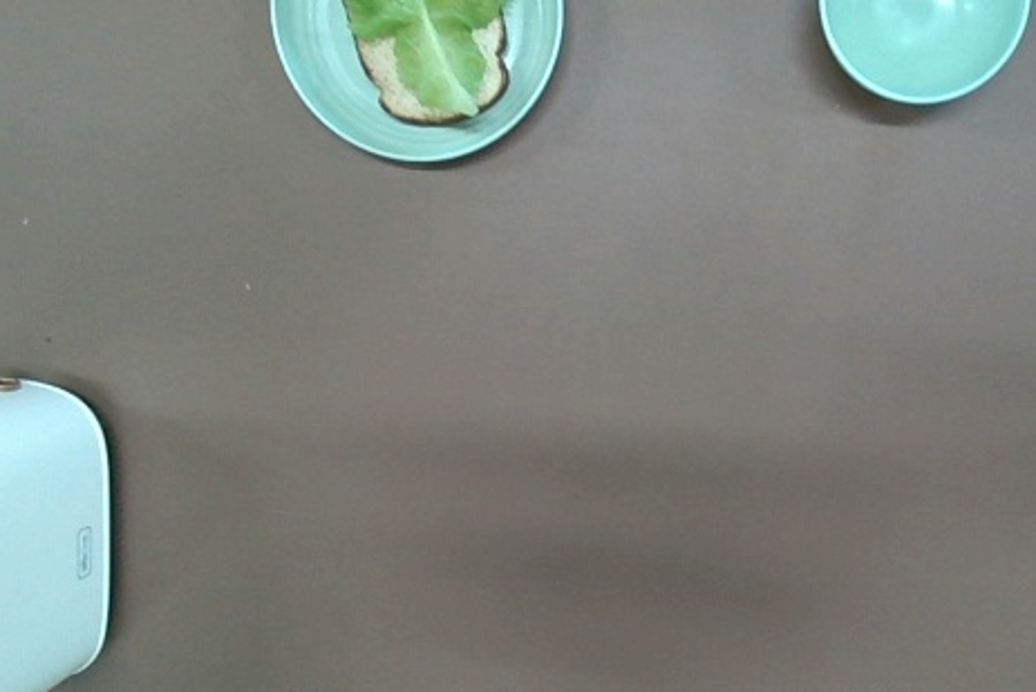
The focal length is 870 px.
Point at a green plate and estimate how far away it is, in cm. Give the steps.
Location: (312, 34)
Endpoints: (271, 7), (562, 7)
Size in pixels = 562 − 271 = 291 px
Actual size ≈ 19.8 cm
Depth = focal length × actual size / size in pixels = 870 × 19.8 / 291 = 59.2 cm
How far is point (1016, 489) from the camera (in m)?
0.650
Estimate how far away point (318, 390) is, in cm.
64.9
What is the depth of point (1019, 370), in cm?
63.6
